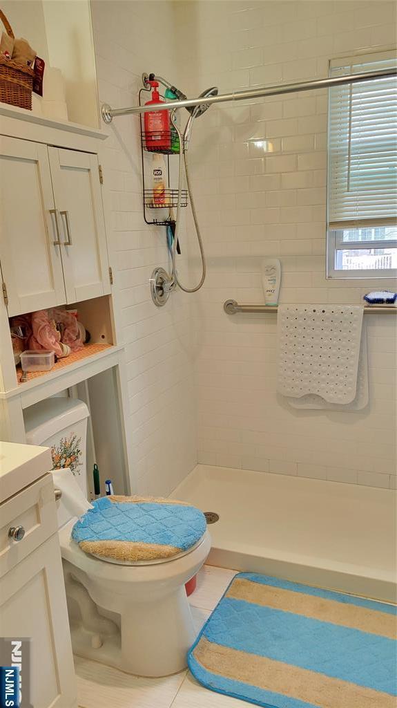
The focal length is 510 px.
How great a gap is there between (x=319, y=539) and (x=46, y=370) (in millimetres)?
1529

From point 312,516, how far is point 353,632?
2.36 ft

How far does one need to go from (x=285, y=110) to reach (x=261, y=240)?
0.63 metres

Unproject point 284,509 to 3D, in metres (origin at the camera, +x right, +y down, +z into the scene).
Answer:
(0.45, 0.81, 2.67)

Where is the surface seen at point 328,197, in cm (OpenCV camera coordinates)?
(65, -78, 254)

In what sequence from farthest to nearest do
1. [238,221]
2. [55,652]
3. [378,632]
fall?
1. [238,221]
2. [378,632]
3. [55,652]

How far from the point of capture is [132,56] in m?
2.19

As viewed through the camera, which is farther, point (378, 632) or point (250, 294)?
point (250, 294)

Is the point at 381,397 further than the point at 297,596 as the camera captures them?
Yes

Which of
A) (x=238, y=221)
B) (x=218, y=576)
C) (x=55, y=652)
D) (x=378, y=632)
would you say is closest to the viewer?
(x=55, y=652)

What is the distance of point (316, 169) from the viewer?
2.51 metres

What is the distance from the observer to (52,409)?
69.4 inches

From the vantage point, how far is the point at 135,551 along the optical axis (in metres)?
1.61

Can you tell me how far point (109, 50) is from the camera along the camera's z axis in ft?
6.63

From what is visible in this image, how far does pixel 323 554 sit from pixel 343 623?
36 centimetres

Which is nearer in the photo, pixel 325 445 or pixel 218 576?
pixel 218 576

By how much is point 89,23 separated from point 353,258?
5.17 feet

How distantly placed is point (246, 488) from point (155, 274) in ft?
4.32

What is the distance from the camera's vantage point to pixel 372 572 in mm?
2072

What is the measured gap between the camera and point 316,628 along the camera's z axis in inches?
76.0

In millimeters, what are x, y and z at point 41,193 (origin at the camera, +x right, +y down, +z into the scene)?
(-490, -500, 1600)

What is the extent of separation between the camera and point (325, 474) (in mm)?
2811

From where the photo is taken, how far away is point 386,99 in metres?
2.35
